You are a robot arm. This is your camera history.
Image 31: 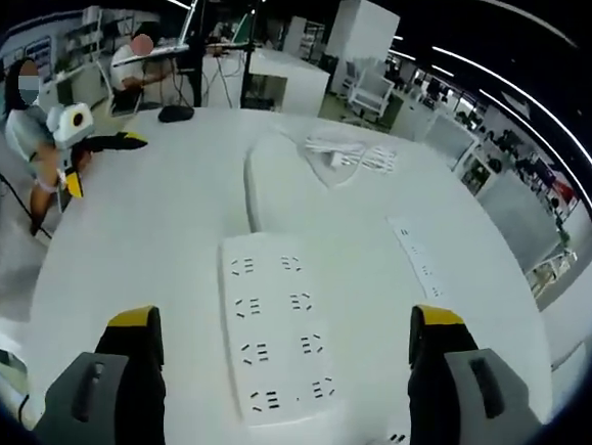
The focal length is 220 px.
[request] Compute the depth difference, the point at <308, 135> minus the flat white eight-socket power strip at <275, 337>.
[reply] 352 mm farther.
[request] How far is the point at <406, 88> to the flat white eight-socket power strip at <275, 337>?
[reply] Estimated: 4669 mm.
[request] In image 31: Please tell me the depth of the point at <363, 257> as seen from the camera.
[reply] 291 mm from the camera.
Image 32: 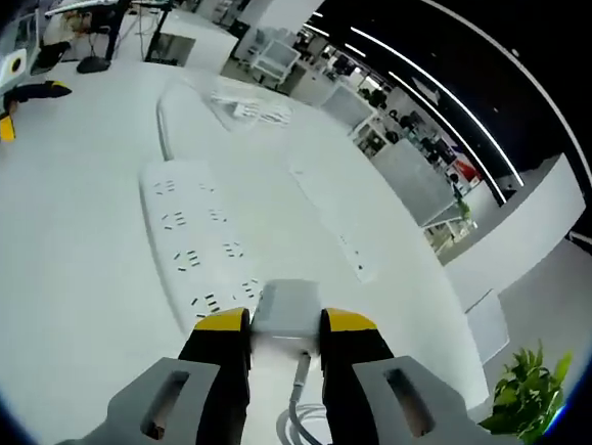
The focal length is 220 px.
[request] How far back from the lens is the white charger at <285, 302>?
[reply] About 107 mm from the camera.
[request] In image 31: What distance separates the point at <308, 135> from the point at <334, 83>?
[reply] Just about 3891 mm.
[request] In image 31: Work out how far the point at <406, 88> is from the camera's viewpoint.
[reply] It's 3252 mm away.
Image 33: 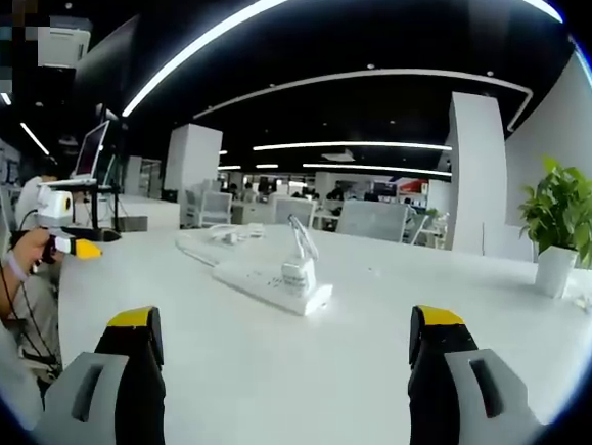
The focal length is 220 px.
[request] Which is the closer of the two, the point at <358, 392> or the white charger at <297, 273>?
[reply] Looks like the point at <358, 392>.
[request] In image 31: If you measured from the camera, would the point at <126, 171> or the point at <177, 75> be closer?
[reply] The point at <126, 171> is closest.
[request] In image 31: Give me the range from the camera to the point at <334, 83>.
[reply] I'd estimate 3471 mm.
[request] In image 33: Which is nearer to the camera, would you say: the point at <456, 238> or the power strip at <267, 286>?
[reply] That would be the power strip at <267, 286>.
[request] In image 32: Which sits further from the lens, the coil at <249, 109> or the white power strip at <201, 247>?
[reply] Looks like the coil.
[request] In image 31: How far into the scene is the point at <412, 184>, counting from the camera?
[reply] Depth: 494 mm.
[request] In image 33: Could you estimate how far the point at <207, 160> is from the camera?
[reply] Roughly 4325 mm from the viewpoint.
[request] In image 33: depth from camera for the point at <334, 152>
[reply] 4409 mm.
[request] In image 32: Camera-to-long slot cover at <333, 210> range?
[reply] Looks like 431 mm.
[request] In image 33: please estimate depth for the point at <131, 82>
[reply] I'd say 2281 mm.
